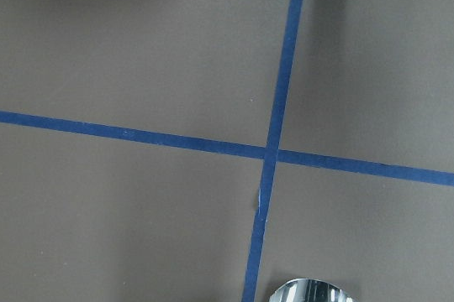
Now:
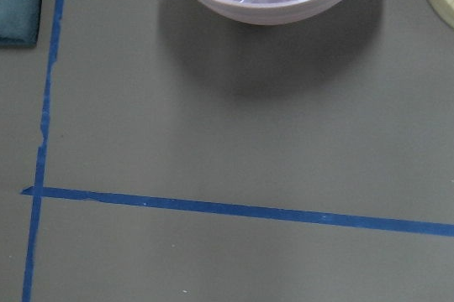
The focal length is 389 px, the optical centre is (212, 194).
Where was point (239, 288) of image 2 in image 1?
[37, 203]
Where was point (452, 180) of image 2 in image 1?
[251, 101]
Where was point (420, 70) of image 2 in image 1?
out of view
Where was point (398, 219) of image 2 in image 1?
[196, 138]
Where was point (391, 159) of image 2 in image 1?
[195, 77]
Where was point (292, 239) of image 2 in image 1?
[93, 154]
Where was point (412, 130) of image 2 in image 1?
[217, 47]
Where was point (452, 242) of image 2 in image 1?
[246, 163]
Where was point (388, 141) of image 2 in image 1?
[193, 57]
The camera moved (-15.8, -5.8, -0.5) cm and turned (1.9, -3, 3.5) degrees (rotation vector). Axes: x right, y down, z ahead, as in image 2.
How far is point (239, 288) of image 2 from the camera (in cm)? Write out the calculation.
Same point in image 1: (37, 203)
Lens distortion: small
Without the rotation = (37, 203) rotated by (-1.9, 3, -3.5) degrees = (62, 225)
Shift in x = 62 − 239 = -177 px
Pixels from centre = 62 − 212 = -150 px
Depth = (focal length × move right − pixels from centre × move ahead) / shift = (389 × (-15.8) − (-150) × (-0.5)) / (-177) = (-6146.2 − 75) / (-177) = -6221.2 / (-177) = 35.1 cm
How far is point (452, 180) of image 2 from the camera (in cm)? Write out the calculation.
Same point in image 1: (251, 101)
Lens distortion: small
Without the rotation = (251, 101) rotated by (-1.9, 3, -3.5) degrees = (266, 111)
Shift in x = 266 − 452 = -186 px
Pixels from centre = 266 − 212 = 54 px
Depth = (focal length × move right − pixels from centre × move ahead) / shift = (389 × (-15.8) − 54 × (-0.5)) / (-186) = (-6146.2 − (-27)) / (-186) = -6119.2 / (-186) = 32.9 cm
